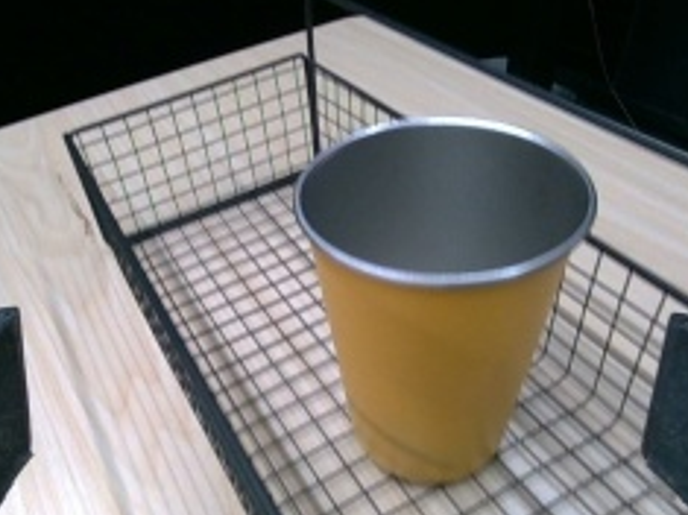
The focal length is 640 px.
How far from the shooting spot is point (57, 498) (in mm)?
242

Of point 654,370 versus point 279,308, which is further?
point 279,308

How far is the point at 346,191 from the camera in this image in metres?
0.226

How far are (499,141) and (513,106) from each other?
10.74 inches

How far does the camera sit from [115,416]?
0.273 metres

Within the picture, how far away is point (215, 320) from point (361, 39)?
0.369 m

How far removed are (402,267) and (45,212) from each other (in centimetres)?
26.6

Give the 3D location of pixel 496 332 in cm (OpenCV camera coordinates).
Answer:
(4.1, 2.0, 17.7)

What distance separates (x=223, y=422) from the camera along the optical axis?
0.569 feet

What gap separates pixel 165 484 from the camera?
0.247 metres

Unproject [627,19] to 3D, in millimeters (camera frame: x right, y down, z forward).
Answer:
(622, -527, 1502)

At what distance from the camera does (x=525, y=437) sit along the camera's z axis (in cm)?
25.7

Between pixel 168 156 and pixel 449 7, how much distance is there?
125.1 cm

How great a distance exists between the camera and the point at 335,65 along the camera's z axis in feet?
1.813

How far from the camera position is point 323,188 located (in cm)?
21.4

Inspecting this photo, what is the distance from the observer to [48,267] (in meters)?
0.358

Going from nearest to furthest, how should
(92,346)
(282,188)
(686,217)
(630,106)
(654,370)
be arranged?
1. (654,370)
2. (92,346)
3. (686,217)
4. (282,188)
5. (630,106)

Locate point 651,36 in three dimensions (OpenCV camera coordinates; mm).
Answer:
(670, -486, 1498)

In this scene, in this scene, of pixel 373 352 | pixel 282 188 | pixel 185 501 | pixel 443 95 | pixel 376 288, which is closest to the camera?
pixel 376 288

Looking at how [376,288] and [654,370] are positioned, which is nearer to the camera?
[376,288]

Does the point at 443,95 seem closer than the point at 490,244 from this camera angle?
No

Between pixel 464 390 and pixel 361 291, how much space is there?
0.049m

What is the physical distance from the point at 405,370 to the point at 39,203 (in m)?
0.324
